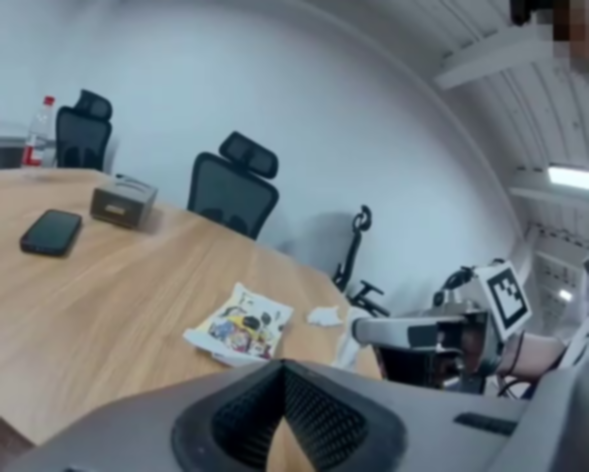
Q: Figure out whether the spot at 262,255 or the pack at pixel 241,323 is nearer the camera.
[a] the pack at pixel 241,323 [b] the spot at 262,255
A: [a]
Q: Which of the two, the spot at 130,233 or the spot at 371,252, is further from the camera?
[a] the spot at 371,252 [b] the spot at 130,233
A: [a]
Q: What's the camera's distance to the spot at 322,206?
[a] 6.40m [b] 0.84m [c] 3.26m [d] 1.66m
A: [d]
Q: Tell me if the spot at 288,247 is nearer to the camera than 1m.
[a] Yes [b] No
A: [b]
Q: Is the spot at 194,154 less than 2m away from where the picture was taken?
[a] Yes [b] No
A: [a]
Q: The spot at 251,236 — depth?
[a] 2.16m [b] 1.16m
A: [b]
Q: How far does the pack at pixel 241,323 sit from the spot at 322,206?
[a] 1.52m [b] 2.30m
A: [a]
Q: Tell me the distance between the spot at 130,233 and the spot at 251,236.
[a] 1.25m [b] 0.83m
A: [b]
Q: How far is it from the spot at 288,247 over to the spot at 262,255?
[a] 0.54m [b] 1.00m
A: [b]
